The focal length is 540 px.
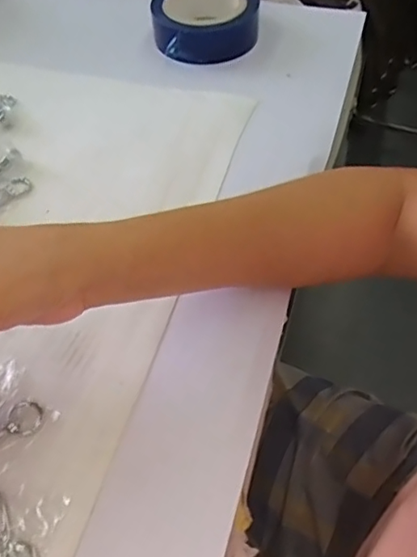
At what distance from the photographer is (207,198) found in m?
0.470

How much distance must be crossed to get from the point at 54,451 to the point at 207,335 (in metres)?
0.121

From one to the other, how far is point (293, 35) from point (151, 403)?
47.4cm

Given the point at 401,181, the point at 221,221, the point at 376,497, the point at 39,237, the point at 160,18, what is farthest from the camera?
the point at 160,18

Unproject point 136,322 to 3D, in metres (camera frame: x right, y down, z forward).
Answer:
(-0.050, 0.031, 0.373)

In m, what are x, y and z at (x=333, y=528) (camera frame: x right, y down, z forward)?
(0.115, 0.229, 0.493)

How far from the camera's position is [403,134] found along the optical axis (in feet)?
5.531

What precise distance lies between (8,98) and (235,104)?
0.231m

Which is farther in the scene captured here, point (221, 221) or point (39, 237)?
point (221, 221)

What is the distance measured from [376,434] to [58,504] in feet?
1.118

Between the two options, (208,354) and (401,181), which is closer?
(208,354)

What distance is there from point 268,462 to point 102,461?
11.06 inches

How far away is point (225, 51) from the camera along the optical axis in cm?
59.8

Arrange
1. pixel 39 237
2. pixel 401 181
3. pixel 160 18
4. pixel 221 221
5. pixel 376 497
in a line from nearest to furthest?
pixel 39 237
pixel 221 221
pixel 401 181
pixel 376 497
pixel 160 18

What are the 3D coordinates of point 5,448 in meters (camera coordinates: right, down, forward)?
(-0.126, 0.105, 0.332)

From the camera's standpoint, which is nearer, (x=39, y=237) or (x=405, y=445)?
(x=39, y=237)

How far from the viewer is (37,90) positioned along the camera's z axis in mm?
558

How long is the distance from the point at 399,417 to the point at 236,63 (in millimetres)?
417

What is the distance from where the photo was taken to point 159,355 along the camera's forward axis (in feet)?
1.174

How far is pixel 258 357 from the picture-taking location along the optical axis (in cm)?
35.6

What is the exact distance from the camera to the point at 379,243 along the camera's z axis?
0.366 metres

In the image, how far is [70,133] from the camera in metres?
0.502

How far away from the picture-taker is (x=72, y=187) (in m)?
0.472
